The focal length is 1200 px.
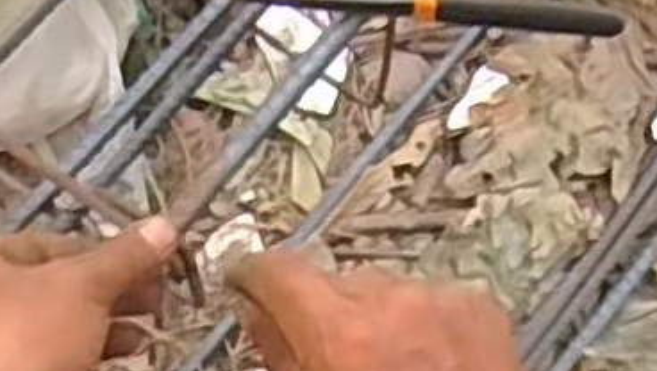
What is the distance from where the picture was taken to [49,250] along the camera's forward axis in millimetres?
487

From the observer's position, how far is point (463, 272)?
773 mm

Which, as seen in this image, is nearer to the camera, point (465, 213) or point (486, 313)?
point (486, 313)

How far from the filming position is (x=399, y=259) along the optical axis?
77.9cm

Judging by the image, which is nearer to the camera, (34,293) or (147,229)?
(34,293)

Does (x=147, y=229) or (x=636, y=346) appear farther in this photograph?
(x=636, y=346)

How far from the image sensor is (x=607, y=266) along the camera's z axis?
2.544 ft

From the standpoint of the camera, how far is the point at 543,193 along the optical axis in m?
0.800

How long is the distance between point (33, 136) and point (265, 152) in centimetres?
15.3

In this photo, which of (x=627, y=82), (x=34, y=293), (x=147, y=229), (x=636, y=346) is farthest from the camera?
(x=627, y=82)

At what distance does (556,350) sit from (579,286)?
45 mm

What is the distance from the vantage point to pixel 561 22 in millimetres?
532

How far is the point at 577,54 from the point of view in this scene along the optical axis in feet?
2.759

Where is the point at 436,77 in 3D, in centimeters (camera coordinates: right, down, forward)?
(7.6, -7.5, 84.4)

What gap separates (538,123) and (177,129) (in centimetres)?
24.6

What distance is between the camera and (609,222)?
783 millimetres

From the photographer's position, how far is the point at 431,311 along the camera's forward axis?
42.3 centimetres

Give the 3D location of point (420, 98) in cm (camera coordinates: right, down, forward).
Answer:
(6.4, -6.0, 83.8)

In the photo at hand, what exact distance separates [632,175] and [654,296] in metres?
0.084

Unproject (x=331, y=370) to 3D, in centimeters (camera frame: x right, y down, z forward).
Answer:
(0.1, 6.4, 41.1)

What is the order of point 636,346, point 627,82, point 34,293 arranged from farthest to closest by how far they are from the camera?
point 627,82, point 636,346, point 34,293

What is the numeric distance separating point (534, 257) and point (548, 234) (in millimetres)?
19

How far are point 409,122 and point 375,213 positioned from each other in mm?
74
